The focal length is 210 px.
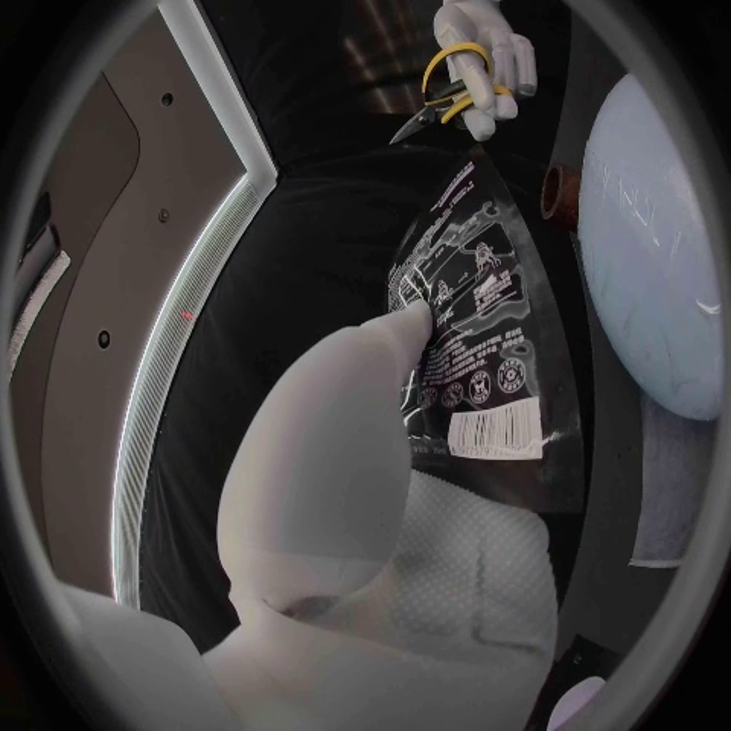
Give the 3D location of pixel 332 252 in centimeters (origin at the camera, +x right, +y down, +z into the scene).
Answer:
(-15.3, -39.9, 85.2)

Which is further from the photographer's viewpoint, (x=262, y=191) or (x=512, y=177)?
(x=262, y=191)

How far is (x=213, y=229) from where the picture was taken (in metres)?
0.923

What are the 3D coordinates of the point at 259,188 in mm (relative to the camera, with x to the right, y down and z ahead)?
(-720, -950, 1086)

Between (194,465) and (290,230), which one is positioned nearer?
(194,465)

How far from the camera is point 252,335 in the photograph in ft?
2.701

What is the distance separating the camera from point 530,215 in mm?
640

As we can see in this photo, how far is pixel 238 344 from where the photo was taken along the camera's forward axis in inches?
32.68

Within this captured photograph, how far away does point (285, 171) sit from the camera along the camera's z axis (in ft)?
3.764

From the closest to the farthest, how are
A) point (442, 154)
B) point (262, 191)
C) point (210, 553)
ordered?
1. point (210, 553)
2. point (442, 154)
3. point (262, 191)

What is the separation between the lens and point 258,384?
2.432 feet

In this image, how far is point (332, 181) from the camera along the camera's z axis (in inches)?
40.29

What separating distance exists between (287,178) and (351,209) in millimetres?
697

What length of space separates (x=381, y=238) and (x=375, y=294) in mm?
237

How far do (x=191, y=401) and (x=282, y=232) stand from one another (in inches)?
33.68

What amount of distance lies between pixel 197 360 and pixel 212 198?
74.5 cm

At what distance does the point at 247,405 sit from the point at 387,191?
3.315 ft

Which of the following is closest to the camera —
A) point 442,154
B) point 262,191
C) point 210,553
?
point 210,553

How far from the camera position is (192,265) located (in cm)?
87.3

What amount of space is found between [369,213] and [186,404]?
1175mm

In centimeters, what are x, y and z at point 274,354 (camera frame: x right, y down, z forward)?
(-36.3, -3.7, 76.4)

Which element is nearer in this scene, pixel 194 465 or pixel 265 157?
pixel 194 465

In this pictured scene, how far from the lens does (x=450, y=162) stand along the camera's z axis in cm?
80.0
